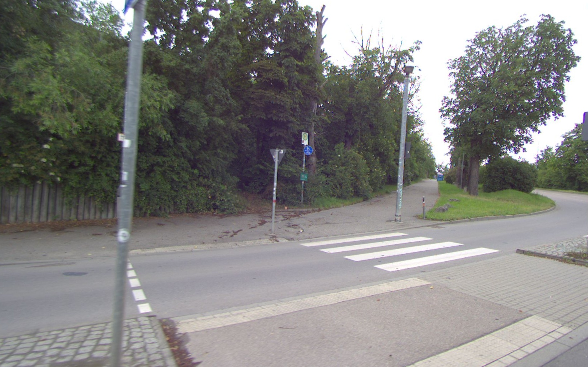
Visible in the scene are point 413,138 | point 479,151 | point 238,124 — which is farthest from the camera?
point 413,138

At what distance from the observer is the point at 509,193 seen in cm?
2771

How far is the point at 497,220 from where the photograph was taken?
48.0 ft

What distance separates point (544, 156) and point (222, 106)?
8085cm

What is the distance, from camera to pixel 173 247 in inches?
324

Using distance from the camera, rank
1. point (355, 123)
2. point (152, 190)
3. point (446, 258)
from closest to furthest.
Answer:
1. point (446, 258)
2. point (152, 190)
3. point (355, 123)

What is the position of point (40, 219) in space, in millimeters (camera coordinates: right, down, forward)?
(-6944, 954, 9782)

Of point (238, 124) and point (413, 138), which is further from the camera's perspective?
point (413, 138)

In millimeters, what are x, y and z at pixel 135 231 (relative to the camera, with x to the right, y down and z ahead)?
(-4208, 1219, 9401)

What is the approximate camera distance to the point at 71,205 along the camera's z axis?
10.4 metres

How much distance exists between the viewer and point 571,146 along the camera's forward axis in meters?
58.3

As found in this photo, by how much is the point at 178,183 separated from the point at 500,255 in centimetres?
992

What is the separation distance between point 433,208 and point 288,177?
22.6 feet

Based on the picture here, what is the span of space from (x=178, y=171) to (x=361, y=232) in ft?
21.7

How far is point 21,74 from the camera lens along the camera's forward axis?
27.9ft

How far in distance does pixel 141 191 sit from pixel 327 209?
774 centimetres

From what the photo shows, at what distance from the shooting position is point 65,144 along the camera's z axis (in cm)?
962

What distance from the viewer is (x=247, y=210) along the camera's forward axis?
13870 millimetres

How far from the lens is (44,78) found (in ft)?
26.9

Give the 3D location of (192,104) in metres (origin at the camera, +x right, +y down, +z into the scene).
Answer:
(-3.31, -2.47, 11.53)

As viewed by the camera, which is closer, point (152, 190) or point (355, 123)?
point (152, 190)

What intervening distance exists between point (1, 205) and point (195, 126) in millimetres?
6145

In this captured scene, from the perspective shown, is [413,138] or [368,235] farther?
[413,138]
